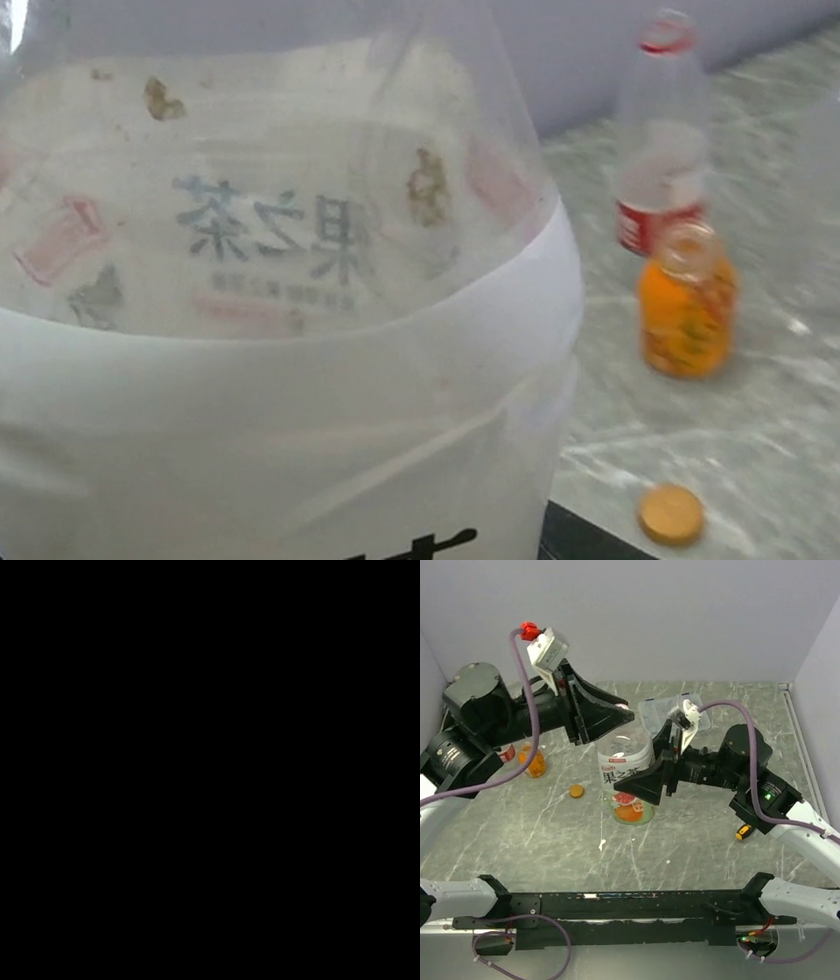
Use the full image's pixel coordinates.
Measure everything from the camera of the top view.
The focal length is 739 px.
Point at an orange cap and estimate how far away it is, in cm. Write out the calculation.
Location: (671, 511)
Edges: (671, 484), (671, 546)
Size in the image = 546 - 484 = 62 px
Physical size ≈ 4.2 cm
Depth = focal length * physical size / size in the image = 739 * 4.2 / 62 = 50.1 cm
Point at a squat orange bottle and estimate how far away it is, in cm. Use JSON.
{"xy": [686, 306], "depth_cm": 49.8}
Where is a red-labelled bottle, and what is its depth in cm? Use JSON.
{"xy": [662, 145], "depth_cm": 49.8}
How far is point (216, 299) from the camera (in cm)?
6.3
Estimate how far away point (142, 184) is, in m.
0.07
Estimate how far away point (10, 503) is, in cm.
7.1
